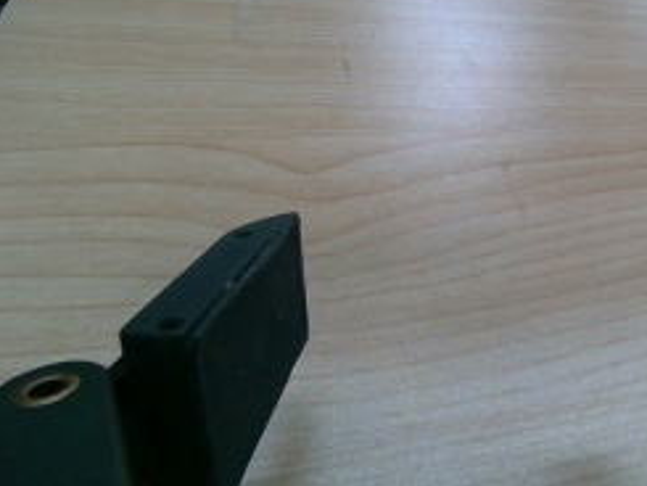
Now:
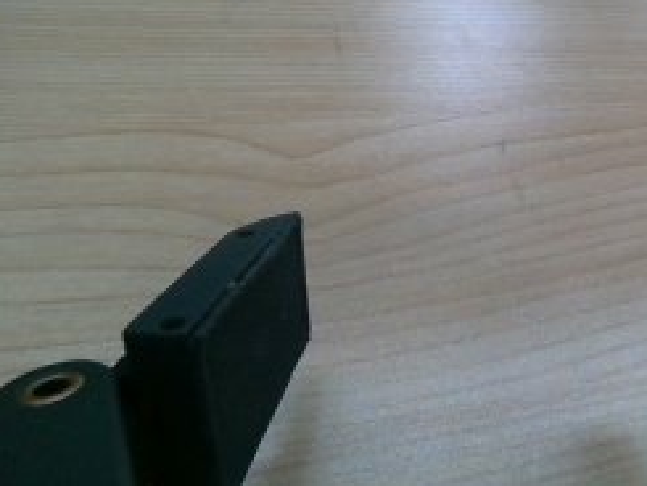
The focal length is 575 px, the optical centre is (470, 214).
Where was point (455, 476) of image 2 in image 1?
[462, 484]
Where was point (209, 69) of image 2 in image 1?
[221, 86]
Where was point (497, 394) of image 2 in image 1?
[503, 405]
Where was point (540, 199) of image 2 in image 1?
[542, 218]
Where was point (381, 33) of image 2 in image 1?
[388, 54]
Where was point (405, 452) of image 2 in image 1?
[413, 461]
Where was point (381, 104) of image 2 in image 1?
[388, 123]
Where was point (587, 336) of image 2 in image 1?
[588, 351]
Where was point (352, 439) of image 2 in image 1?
[362, 447]
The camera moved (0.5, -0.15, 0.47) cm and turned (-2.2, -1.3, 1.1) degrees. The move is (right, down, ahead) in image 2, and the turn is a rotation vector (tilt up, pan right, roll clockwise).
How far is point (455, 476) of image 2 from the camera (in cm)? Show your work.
Match in image 1: (462, 484)
Lens distortion: small
With the camera's turn undone = (462, 484) rotated by (2.2, 1.3, -1.1) degrees = (480, 458)
Parallax in x = 480 - 455 = 25 px
Pixels from centre = 480 - 470 = 10 px
Depth = (focal length * move right - pixels from centre * move ahead) / parallax = (575 * 0.5 - 10 * 0.47) / 25 = (287.5 - 4.7) / 25 = 282.8 / 25 = 11.3 cm
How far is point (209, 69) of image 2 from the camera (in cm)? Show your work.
Match in image 1: (221, 86)
Lens distortion: small
With the camera's turn undone = (221, 86) rotated by (2.2, 1.3, -1.1) degrees = (232, 69)
Parallax in x = 232 - 209 = 23 px
Pixels from centre = 232 - 470 = -238 px
Depth = (focal length * move right - pixels from centre * move ahead) / parallax = (575 * 0.5 - (-238) * 0.47) / 23 = (287.5 - (-111.86)) / 23 = 399.36 / 23 = 17.4 cm
